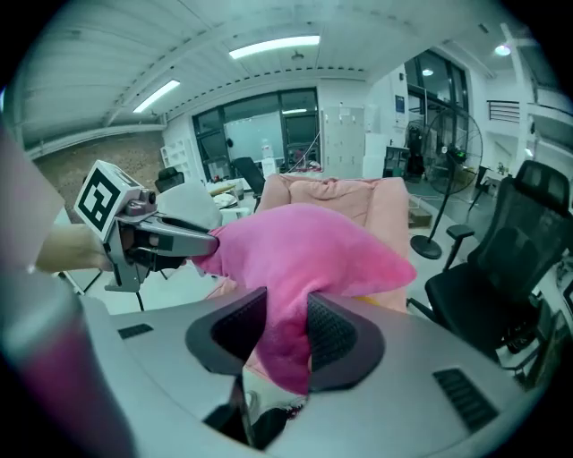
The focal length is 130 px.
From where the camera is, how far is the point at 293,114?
9.337 ft

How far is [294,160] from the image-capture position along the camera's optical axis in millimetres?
3428

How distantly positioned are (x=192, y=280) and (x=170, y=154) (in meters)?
3.813

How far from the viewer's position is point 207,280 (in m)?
1.229

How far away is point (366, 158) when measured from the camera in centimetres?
260.2

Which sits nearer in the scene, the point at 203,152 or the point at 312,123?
the point at 312,123

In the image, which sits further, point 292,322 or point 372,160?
point 372,160

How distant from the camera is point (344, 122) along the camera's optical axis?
90.67 inches

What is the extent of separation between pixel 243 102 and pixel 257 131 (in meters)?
0.919

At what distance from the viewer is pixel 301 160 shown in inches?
131.37

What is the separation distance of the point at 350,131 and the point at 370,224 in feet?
9.551

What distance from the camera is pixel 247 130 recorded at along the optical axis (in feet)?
10.257

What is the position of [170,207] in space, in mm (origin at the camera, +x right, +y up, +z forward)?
(-804, 125, 745)

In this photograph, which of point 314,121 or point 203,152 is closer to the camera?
point 314,121

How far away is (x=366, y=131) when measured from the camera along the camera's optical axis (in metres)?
2.421

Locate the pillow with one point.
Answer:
(305,260)

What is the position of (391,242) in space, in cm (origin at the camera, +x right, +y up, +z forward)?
(33.3, -5.7, 37.9)

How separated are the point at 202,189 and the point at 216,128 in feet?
11.641
